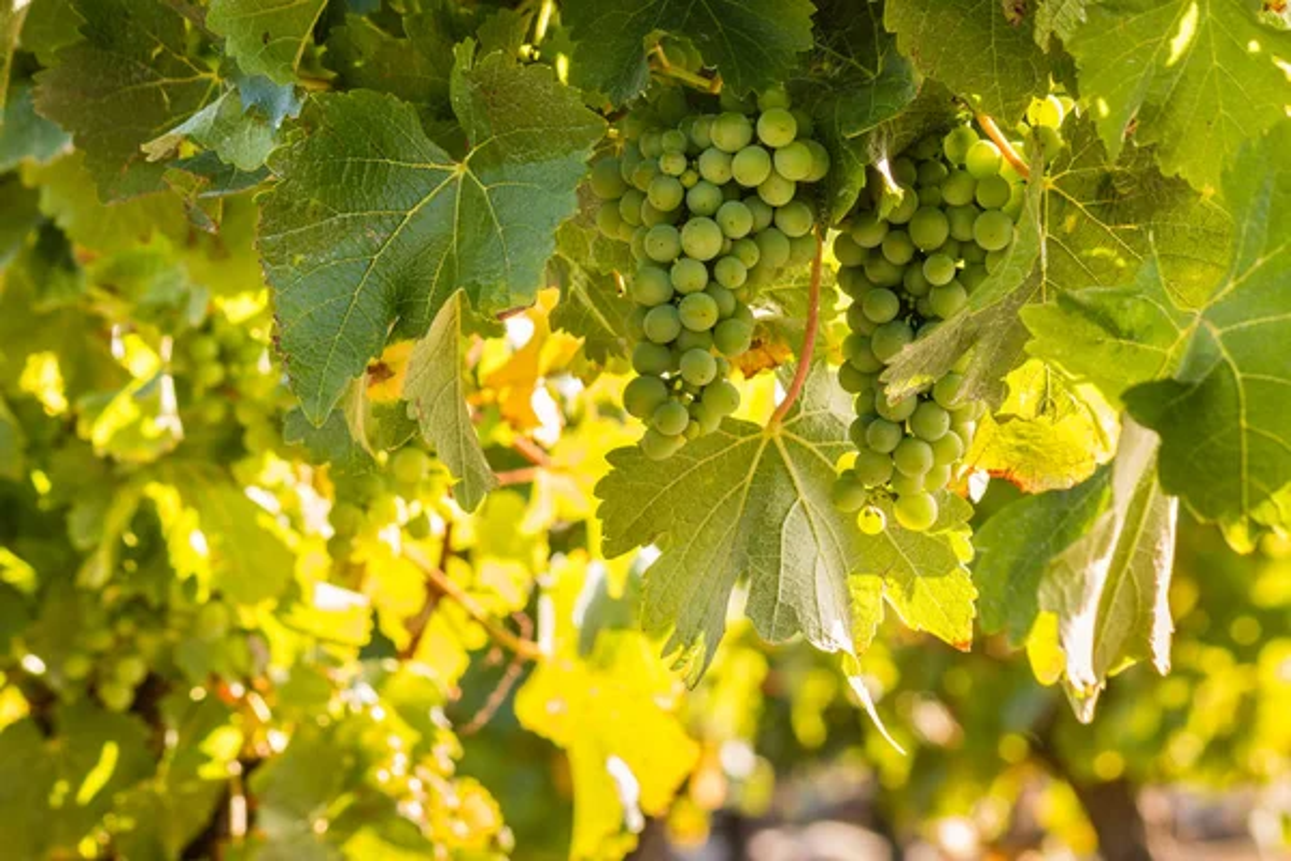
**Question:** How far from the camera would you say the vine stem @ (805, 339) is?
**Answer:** Approx. 1.012 m.

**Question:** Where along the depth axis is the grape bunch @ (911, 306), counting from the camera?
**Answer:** Approx. 0.960 m.

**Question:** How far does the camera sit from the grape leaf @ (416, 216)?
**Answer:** Approx. 0.935 m.

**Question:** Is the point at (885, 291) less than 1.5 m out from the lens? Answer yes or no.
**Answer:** Yes.

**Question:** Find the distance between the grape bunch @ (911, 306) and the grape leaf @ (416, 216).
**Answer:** Approx. 0.199 m.

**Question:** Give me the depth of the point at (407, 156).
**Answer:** Approx. 0.941 m.

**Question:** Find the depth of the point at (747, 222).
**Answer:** Approx. 0.921 m.

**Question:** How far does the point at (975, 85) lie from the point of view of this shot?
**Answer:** Approx. 0.928 m.

